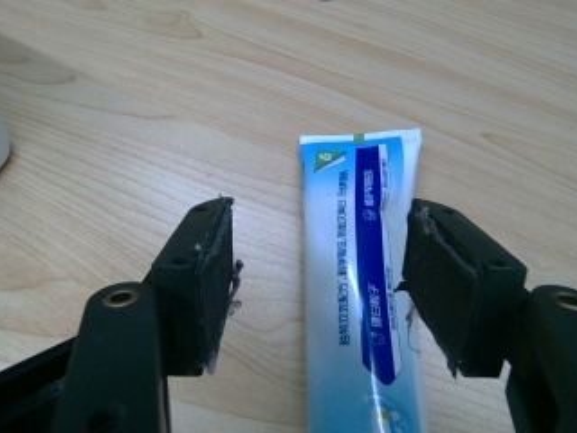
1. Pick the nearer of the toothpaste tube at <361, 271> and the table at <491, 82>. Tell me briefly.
That's the toothpaste tube.
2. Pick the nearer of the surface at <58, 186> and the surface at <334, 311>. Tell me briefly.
That's the surface at <334, 311>.
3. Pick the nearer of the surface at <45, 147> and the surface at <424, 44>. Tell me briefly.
That's the surface at <45, 147>.
